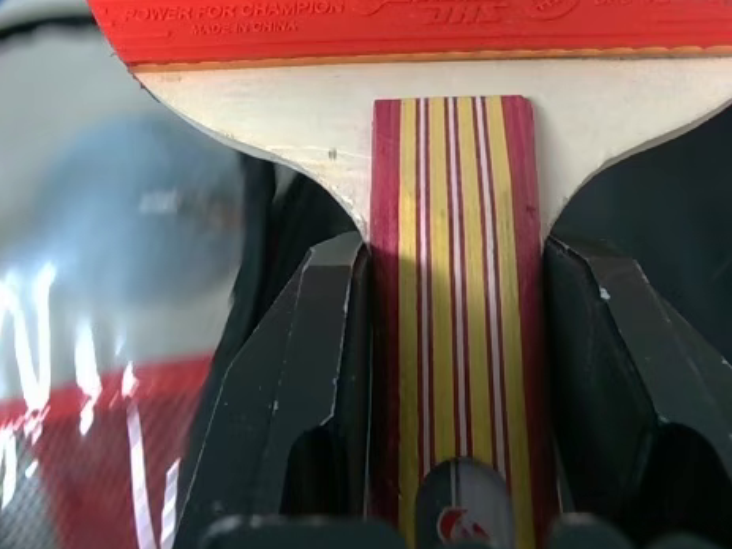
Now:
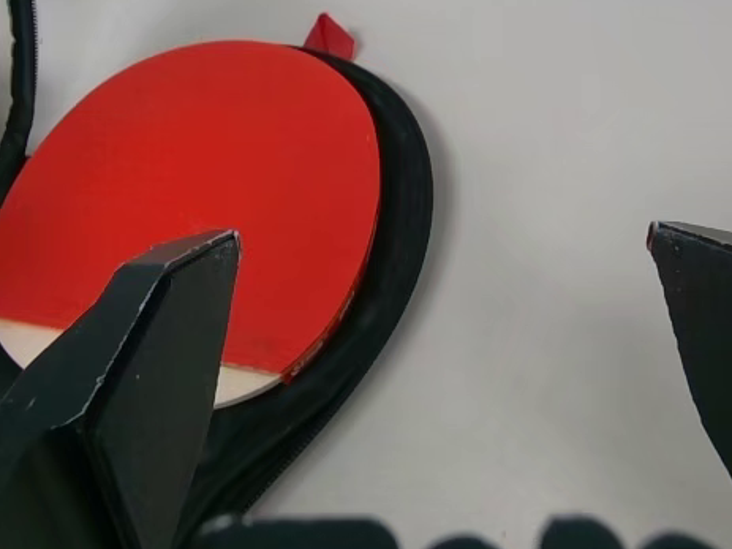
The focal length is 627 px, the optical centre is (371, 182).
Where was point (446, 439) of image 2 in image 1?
out of view
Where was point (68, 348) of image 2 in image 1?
on the gripper
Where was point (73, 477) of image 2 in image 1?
on the gripper
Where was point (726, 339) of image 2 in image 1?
on the gripper
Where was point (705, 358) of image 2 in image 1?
on the gripper
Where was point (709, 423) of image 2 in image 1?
on the gripper
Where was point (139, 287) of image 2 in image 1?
on the gripper
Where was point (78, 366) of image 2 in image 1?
on the gripper
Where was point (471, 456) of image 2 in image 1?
out of view
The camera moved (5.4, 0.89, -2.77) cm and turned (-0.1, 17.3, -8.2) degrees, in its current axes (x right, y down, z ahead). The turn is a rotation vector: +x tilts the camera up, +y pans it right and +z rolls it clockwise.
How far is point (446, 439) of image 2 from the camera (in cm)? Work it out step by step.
Same point in image 1: out of view, so can't triangulate
Depth: about 19.2 cm
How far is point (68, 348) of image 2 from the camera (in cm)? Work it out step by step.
Same point in image 1: it moves with the camera, so can't triangulate
Depth: about 6.5 cm
